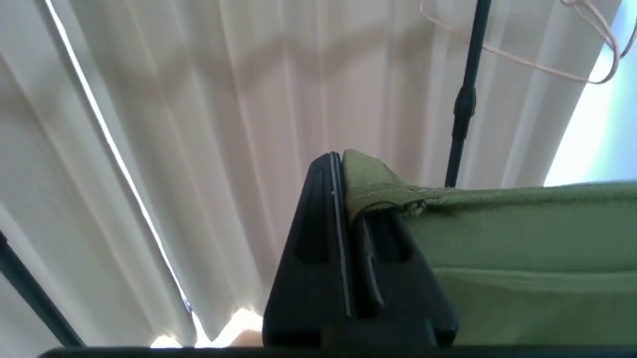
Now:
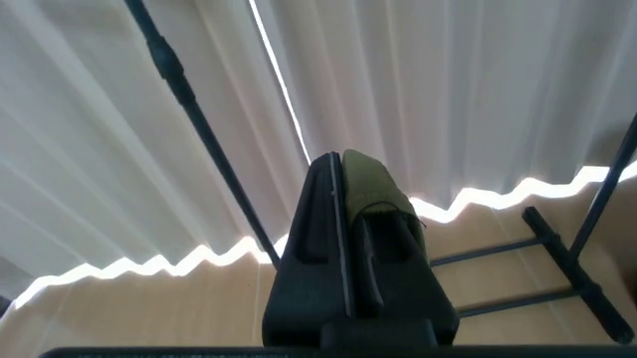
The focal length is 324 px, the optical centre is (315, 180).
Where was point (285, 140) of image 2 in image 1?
[145, 260]
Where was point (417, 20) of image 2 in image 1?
[274, 149]
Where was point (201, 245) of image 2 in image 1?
out of view
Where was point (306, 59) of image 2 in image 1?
[167, 181]
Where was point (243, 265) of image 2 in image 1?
out of view
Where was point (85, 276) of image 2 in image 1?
out of view
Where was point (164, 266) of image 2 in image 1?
out of view
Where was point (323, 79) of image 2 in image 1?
[187, 198]
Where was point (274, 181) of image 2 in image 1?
[133, 302]
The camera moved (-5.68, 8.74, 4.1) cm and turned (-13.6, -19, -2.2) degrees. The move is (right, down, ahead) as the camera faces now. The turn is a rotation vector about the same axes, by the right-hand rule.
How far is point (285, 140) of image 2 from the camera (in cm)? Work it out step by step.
Match in image 1: (145, 260)
Lens distortion: small
Corrected for the turn = (145, 260) rotated by (13.6, 19, 2.2) degrees = (267, 173)
Parallax in y = 173 - 140 = 33 px
Pixels from centre = 173 - 180 = -7 px
Depth = (focal length * move down - pixels from centre * move ahead) / parallax = (324 * 8.74 - (-7) * 4.1) / 33 = (2831.76 - (-28.7)) / 33 = 2860.46 / 33 = 86.7 cm
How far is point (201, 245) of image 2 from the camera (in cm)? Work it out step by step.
Match in image 1: out of view, so can't triangulate
Estimated depth ~ 118.5 cm
